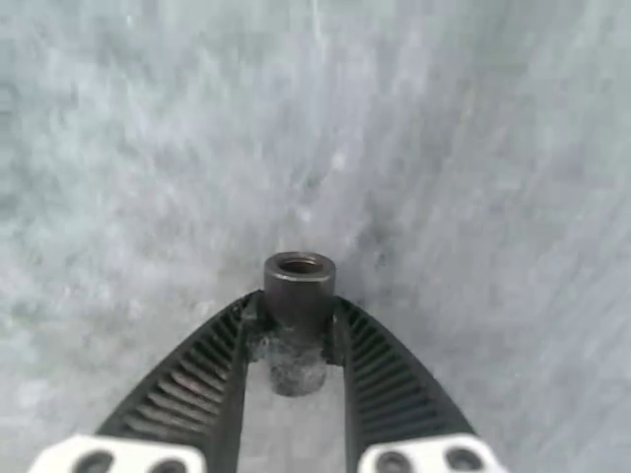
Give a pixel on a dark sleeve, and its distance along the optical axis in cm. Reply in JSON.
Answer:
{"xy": [299, 281], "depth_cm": 10.8}

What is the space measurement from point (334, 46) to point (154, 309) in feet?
0.297

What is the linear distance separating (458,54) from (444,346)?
87 millimetres

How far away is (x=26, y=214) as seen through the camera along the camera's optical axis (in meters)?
0.123

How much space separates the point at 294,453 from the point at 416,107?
0.365ft

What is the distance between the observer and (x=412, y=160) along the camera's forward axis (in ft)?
0.426

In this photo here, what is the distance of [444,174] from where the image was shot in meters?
0.131

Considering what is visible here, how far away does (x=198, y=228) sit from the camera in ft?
0.418

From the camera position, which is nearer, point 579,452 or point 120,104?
point 120,104

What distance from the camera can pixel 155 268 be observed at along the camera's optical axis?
5.03 inches

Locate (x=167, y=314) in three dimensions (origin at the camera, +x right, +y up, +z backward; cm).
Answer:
(-4.6, -2.3, -13.0)

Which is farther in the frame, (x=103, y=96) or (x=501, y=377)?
(x=501, y=377)

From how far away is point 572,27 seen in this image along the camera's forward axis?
12.8 centimetres

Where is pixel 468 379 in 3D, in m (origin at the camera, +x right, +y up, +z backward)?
(0.046, -0.046, -0.143)

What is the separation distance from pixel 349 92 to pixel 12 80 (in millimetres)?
90

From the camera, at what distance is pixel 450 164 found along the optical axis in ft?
0.430

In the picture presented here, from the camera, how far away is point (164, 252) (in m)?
0.127
